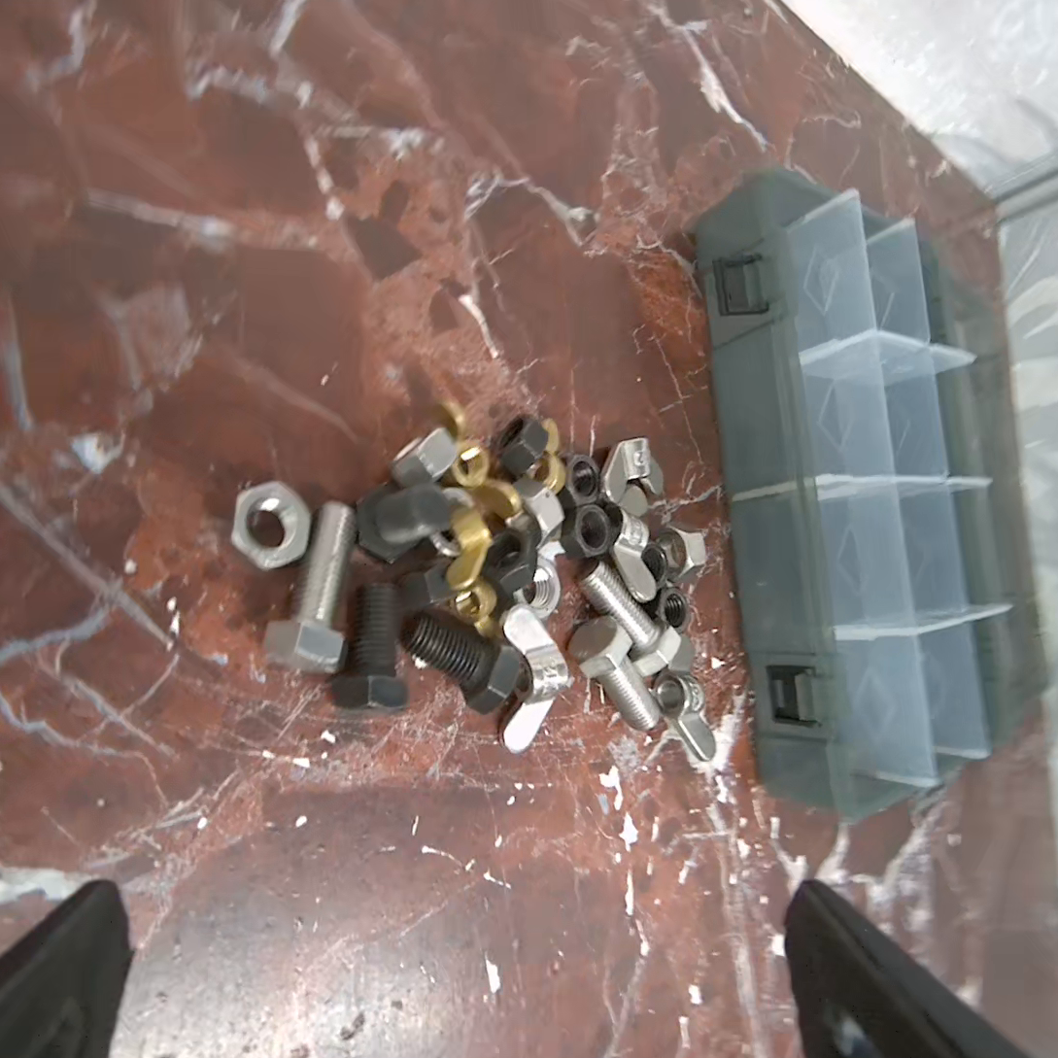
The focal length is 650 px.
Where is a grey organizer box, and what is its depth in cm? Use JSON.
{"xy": [856, 590], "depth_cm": 35.4}
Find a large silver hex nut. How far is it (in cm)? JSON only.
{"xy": [260, 500], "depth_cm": 20.5}
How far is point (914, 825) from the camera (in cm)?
42.4
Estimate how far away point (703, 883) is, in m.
0.31
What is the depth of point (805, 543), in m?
0.31
